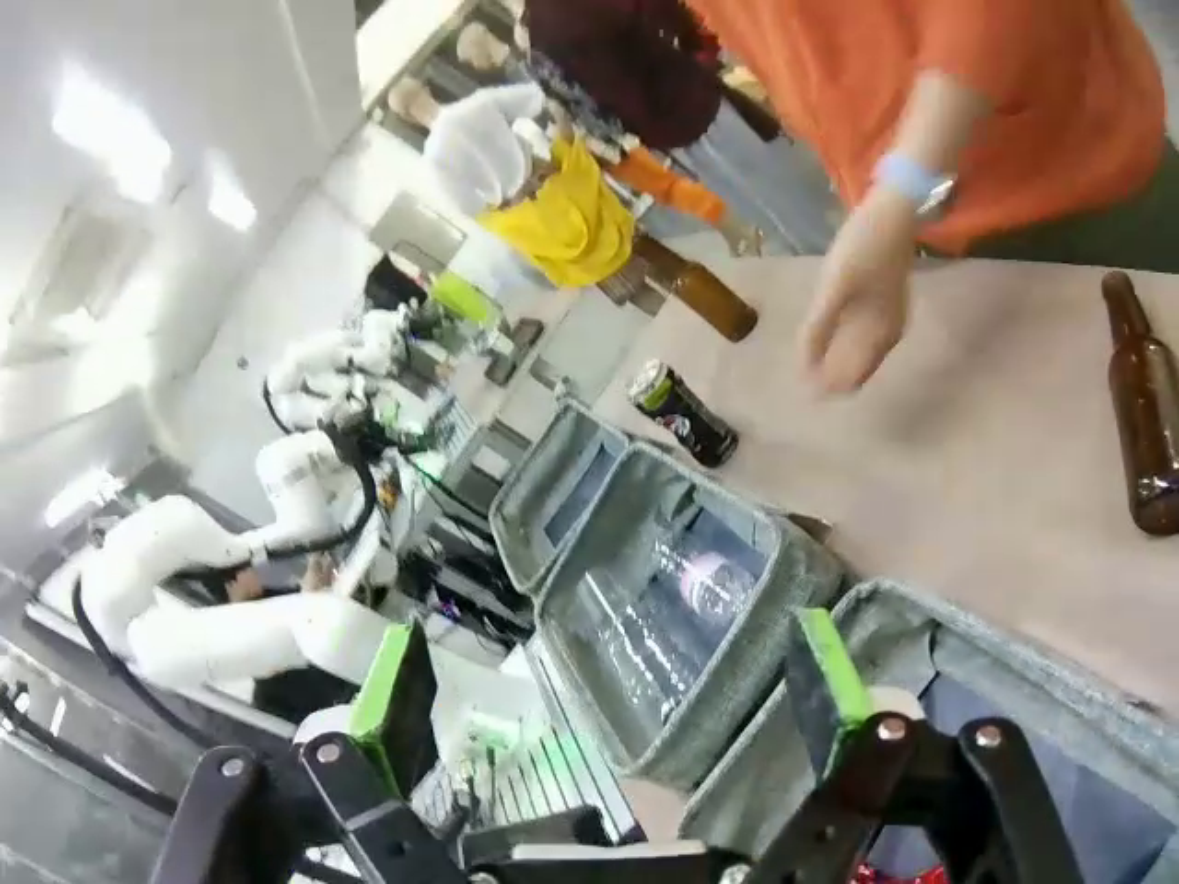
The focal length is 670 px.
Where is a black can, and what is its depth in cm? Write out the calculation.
Pixel: (660, 395)
Edges: (637, 374), (731, 455)
Span in the image = √((731 - 637)² + (455 - 374)²) = 124 px
Physical span ≈ 13.8 cm
Depth = focal length × physical span / span in the image = 670 × 13.8 / 124 = 74.6 cm
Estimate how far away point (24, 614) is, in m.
2.62
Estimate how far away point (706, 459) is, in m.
0.73
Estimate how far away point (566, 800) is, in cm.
83.3
